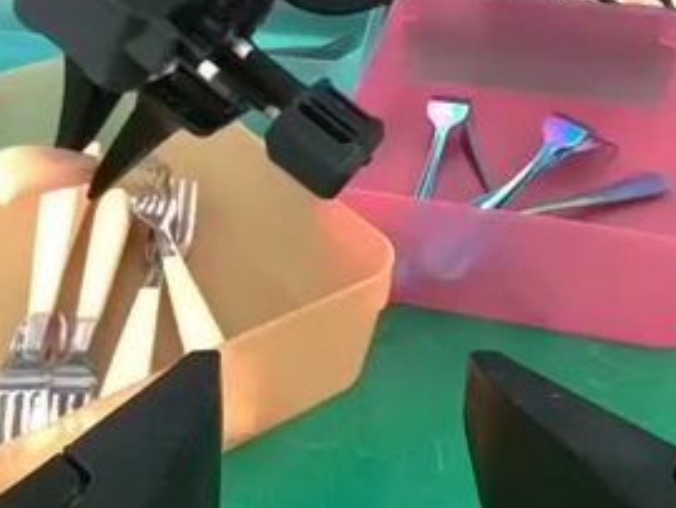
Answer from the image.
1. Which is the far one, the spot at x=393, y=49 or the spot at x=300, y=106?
The spot at x=393, y=49.
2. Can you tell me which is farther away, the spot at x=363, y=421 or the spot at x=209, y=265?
The spot at x=209, y=265.
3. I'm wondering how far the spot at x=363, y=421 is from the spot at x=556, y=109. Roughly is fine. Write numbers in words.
Thirty centimetres.
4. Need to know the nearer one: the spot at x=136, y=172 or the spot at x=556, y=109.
The spot at x=136, y=172.
